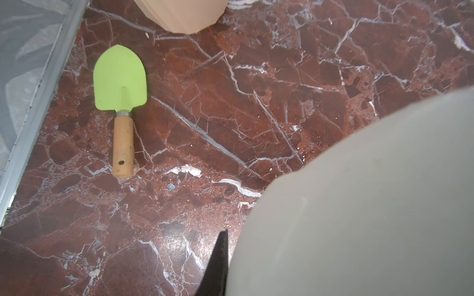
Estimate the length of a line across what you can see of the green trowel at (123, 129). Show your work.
True size ≈ 19.3 cm
Edges: (116, 44), (127, 177)
Size in pixels = √((127 − 116)² + (177 − 44)²) = 133 px
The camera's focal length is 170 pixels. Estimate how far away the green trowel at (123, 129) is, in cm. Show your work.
Depth = focal length × true size / size in pixels = 170 × 19.3 / 133 = 24.7 cm
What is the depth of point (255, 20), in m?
0.292
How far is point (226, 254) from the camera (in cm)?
7.9
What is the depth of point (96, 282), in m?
0.232
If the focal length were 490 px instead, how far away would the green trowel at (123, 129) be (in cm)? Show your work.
Depth = focal length × true size / size in pixels = 490 × 19.3 / 133 = 71.1 cm
